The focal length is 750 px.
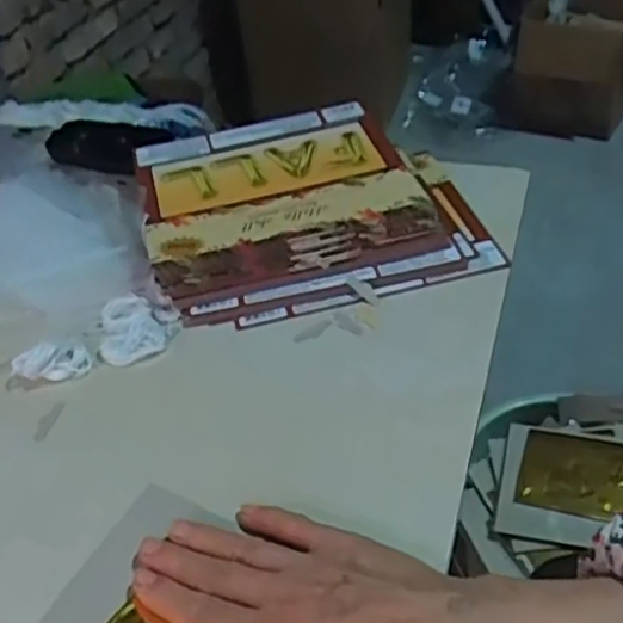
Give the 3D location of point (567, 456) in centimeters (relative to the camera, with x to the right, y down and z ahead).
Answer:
(33.1, 18.7, 95.9)

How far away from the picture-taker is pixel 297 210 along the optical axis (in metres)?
0.515

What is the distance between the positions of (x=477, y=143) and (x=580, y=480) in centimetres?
143.4

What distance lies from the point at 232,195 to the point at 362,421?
0.201 meters

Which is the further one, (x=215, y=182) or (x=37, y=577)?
(x=215, y=182)

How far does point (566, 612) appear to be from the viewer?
0.988 feet

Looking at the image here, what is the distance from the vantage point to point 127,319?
0.492 meters

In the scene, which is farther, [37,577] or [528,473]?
[528,473]

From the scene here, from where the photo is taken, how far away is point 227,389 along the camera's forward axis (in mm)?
455

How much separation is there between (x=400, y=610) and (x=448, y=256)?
27.2cm

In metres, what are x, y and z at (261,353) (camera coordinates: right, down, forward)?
(-0.031, 0.027, 0.466)

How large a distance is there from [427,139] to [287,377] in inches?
66.38

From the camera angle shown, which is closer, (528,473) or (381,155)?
(381,155)

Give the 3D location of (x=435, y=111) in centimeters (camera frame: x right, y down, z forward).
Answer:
(33.4, -54.1, 202.8)

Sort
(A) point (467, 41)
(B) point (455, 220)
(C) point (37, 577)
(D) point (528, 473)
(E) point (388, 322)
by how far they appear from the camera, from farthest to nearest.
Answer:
(A) point (467, 41) > (D) point (528, 473) > (B) point (455, 220) > (E) point (388, 322) > (C) point (37, 577)

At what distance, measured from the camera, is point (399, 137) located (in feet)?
6.760

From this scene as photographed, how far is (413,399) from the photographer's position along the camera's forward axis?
42.8 centimetres

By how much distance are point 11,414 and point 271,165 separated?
0.826ft

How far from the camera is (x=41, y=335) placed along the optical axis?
48.9cm

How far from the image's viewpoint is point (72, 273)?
51.3cm

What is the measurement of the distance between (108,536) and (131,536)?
0.050 ft

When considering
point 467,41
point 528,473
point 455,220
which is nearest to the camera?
point 455,220

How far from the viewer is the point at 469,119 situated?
2.096m
